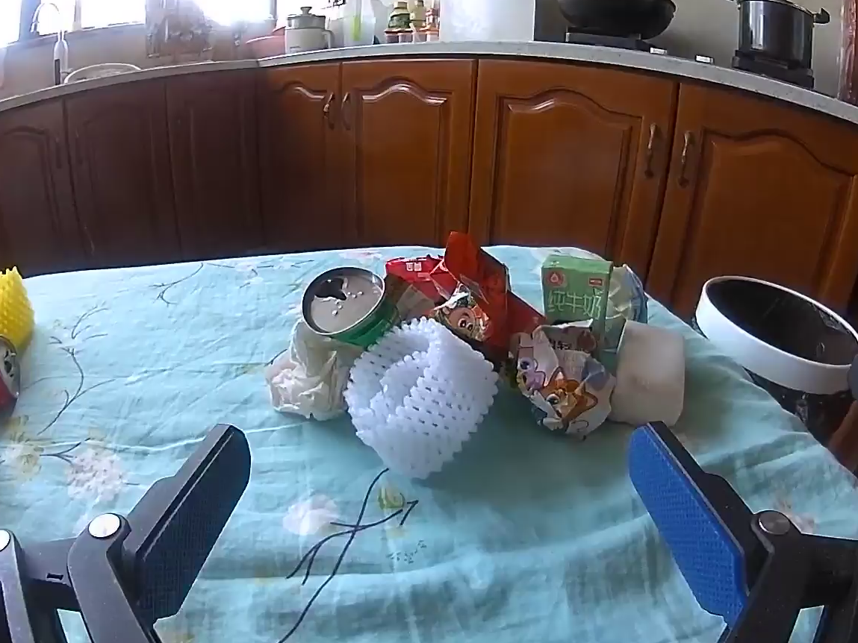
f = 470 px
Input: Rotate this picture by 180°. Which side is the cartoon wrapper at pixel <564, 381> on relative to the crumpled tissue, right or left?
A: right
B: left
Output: B
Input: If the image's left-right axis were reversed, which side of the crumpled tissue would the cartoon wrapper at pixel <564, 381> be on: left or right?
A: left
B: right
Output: A
